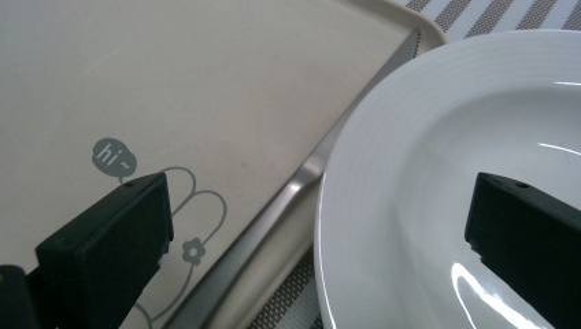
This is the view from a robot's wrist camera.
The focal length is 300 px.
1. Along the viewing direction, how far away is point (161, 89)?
approximately 182 mm
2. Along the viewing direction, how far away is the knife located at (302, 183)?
approximately 150 mm
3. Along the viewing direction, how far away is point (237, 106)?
approximately 173 mm
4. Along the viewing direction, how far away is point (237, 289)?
approximately 130 mm
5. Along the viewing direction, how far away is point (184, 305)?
approximately 129 mm
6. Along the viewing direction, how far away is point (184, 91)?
approximately 181 mm
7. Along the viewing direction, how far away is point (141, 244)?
approximately 73 mm
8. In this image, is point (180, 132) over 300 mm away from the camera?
no
